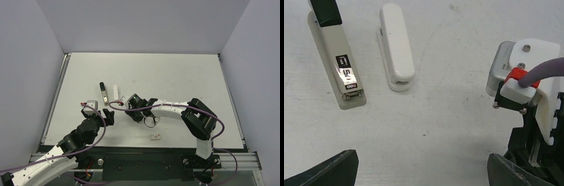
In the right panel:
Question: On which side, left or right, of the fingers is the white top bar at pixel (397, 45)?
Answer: left

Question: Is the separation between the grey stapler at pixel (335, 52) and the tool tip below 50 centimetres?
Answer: yes

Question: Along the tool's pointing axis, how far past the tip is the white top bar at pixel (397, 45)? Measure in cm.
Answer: 19.4

